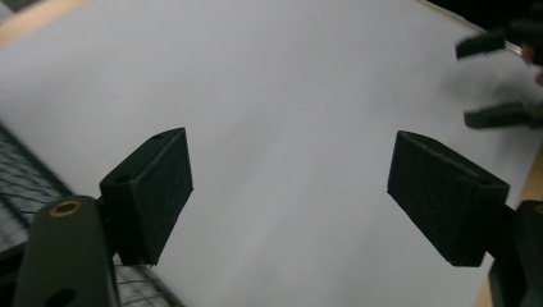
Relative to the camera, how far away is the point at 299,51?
317mm

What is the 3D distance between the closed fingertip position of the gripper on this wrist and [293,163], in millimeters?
150

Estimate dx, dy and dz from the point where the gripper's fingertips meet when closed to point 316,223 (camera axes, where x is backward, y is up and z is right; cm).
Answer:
(-12.8, -5.8, 2.9)

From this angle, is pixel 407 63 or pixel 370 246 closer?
pixel 370 246

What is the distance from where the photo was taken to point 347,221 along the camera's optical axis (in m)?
0.24

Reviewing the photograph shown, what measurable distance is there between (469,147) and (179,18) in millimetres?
351

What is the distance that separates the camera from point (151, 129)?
0.26 meters

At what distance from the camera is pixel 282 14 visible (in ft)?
1.12

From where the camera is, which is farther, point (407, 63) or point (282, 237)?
point (407, 63)

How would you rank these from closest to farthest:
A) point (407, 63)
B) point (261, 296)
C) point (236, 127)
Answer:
1. point (261, 296)
2. point (236, 127)
3. point (407, 63)

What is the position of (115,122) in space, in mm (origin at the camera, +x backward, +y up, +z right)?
(-265, 30, -149)

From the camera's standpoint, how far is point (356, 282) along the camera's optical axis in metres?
0.22

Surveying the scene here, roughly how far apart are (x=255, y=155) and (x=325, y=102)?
0.10 metres

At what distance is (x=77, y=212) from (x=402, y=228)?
0.25m

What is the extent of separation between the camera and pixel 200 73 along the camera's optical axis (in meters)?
0.30

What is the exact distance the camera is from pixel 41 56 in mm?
290

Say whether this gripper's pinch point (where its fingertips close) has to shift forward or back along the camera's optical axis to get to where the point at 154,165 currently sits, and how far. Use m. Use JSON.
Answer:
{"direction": "back", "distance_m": 0.033}

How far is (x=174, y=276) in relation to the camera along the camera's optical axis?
215 millimetres

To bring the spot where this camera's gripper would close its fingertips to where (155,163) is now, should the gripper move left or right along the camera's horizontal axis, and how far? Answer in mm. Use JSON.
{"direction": "left", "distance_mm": 43}

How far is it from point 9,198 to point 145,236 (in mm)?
232

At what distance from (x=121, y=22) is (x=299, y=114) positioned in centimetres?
23.2

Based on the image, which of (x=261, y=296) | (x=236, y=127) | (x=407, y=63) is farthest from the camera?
(x=407, y=63)

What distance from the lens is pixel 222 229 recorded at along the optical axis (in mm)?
232

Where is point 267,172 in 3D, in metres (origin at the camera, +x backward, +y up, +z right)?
(-0.255, -0.017, -0.004)

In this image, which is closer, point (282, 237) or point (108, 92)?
point (282, 237)

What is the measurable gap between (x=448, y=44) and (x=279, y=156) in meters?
0.27

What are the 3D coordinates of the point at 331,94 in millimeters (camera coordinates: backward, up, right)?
(-297, 64, 63)
